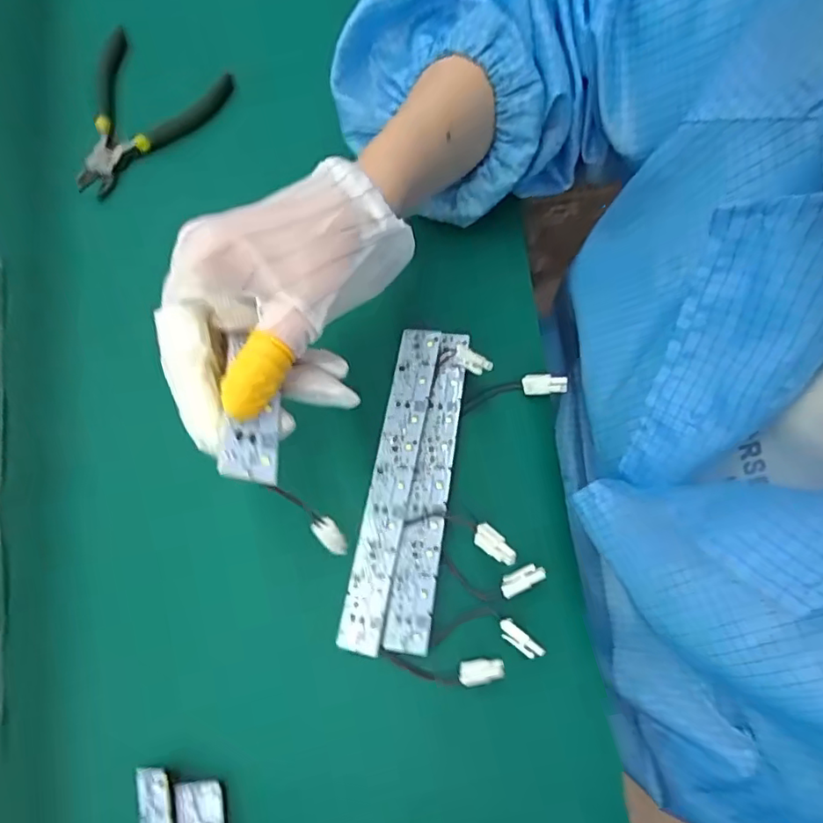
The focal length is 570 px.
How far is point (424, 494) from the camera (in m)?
0.338
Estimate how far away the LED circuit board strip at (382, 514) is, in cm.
33.6
